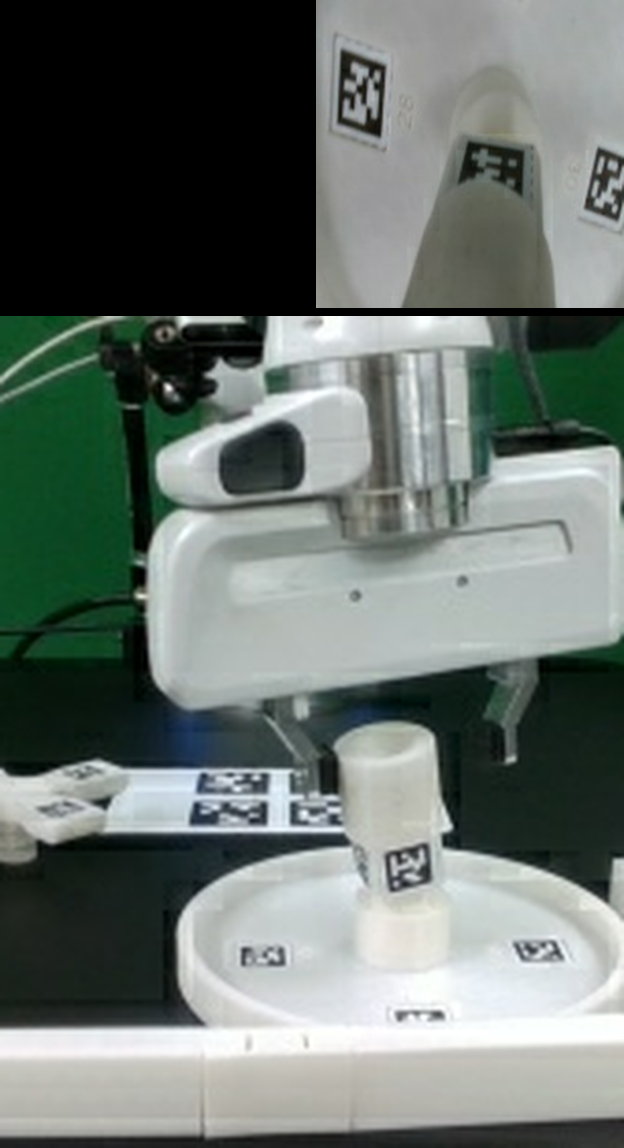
Ranking the post located at (489, 260) and pixel (327, 72) by depth, the farther comes out as pixel (327, 72).
Looking through the camera, the disc located at (384, 220) is about 17 cm away.
The actual distance between pixel (414, 128) and the disc located at (384, 220) is close to 3 cm.
Of pixel (479, 293) and pixel (414, 128), nearest the camera position is pixel (479, 293).
From the look of it, pixel (446, 37) is 15 cm from the camera.
The camera's distance to pixel (369, 256) comes out to 17 cm.
